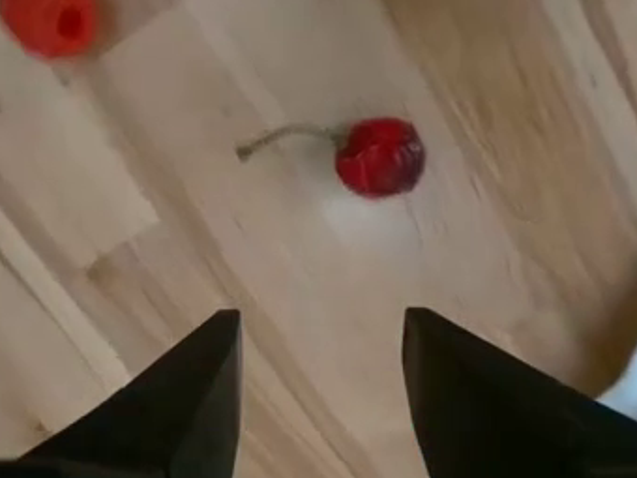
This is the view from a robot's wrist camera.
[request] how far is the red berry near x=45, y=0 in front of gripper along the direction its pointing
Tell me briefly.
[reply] Roughly 68 millimeters ahead of the tips.
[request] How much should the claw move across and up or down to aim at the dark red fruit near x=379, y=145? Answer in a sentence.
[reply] Shift it 18 millimeters right and 19 millimeters up.
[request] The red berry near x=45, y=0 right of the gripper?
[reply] no
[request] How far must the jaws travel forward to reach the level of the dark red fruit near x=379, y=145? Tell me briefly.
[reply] Around 65 millimeters forward.
